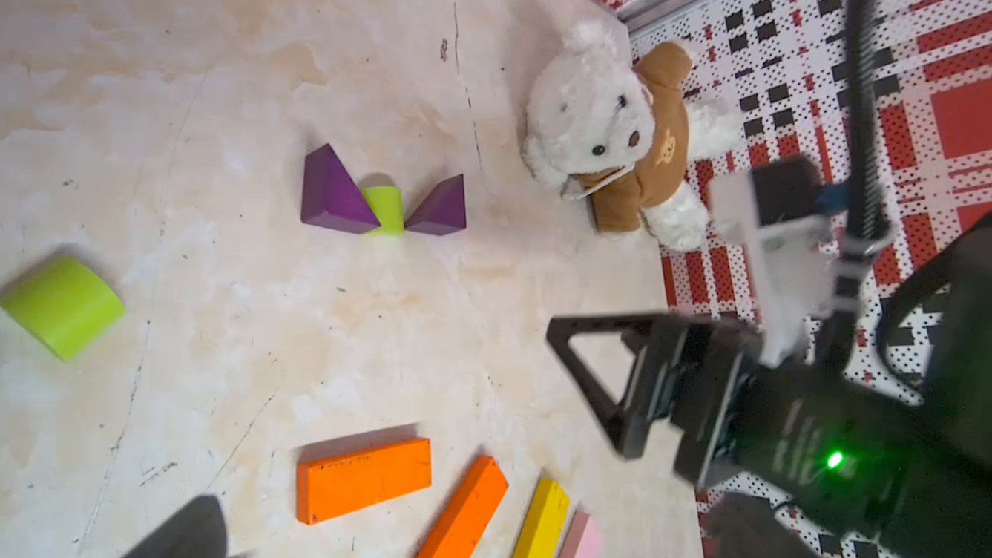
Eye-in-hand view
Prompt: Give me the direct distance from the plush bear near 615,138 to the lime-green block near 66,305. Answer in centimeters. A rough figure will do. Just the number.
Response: 41

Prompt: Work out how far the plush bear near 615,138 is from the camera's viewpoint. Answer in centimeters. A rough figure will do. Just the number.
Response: 46

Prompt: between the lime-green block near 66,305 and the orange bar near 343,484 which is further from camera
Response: orange bar

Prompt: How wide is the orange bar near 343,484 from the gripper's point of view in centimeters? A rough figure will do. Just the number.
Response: 3

